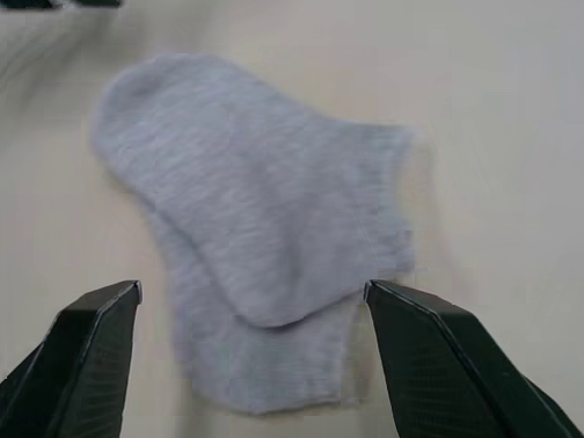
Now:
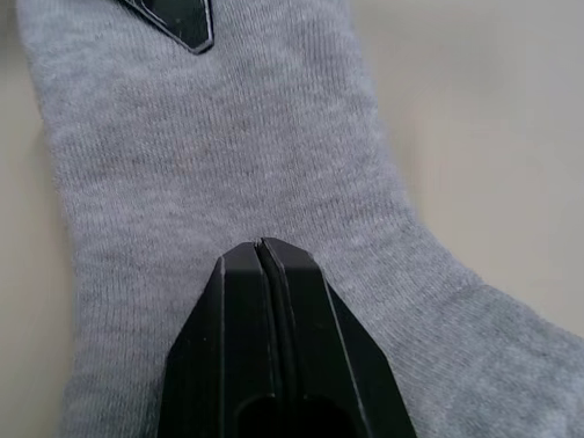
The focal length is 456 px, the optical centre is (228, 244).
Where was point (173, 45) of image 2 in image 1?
[189, 83]
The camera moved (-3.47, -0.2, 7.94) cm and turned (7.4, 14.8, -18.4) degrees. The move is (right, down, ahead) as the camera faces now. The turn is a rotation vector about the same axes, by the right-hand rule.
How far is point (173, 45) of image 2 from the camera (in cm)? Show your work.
Match in image 1: (189, 83)
Lens distortion: small
Without the rotation = (189, 83) rotated by (-7.4, -14.8, 18.4) degrees = (116, 118)
Disparity in y = 118 - 45 = 73 px
Pixels from centre = 118 - 244 = -126 px
Depth = (focal length * move down - pixels from centre * move ahead) / disparity = (456 * (-0.2) - (-126) * 7.94) / 73 = (-91.2 - (-1000.44)) / 73 = 909.24 / 73 = 12.5 cm
